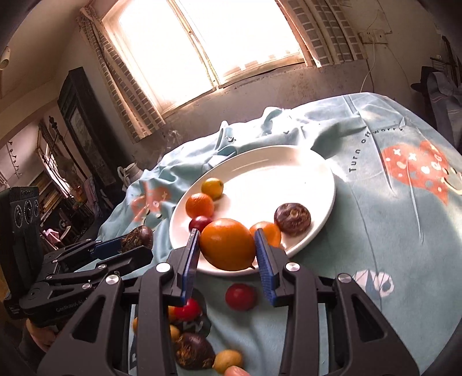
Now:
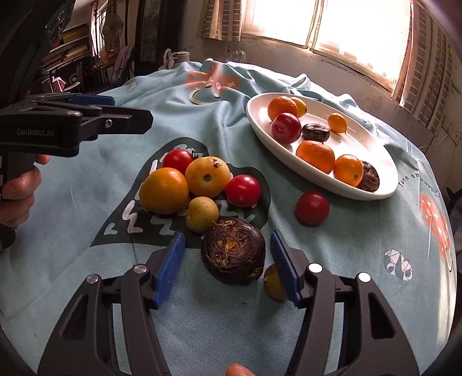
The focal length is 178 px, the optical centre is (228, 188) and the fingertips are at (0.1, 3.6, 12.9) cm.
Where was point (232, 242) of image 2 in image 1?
[183, 350]
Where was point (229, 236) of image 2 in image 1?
[181, 347]
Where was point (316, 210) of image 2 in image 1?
[240, 301]
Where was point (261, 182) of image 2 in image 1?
[199, 297]
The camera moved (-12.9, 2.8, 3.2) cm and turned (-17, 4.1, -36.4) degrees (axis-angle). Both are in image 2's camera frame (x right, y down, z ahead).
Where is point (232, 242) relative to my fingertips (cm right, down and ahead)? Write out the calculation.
In image 1: (183, 350)
Lens distortion: too large to triangulate
Depth by eye ~ 11.0 cm
Right of the camera = (x - centre x) * depth / focal length = (232 - 228) * 11.0 / 178 = 0.2 cm
Down from the camera = (y - centre y) * depth / focal length = (242 - 188) * 11.0 / 178 = 3.3 cm
Offset = (right, down, depth) - fingertips = (0.2, 3.3, 11.0) - (0.1, 3.6, 12.9) = (0.1, -0.3, -1.9) cm
Is that point where the fingertips would close? yes
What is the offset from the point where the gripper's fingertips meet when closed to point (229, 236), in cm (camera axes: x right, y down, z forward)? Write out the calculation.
In image 1: (181, 347)
Lens distortion: too large to triangulate
Depth by eye ~ 11.3 cm
Right of the camera = (x - centre x) * depth / focal length = (229 - 228) * 11.3 / 178 = 0.1 cm
Down from the camera = (y - centre y) * depth / focal length = (236 - 188) * 11.3 / 178 = 3.0 cm
Offset = (right, down, depth) - fingertips = (0.1, 3.0, 11.3) - (0.1, 3.6, 12.9) = (0.0, -0.6, -1.6) cm
Is that point where the fingertips would close? yes
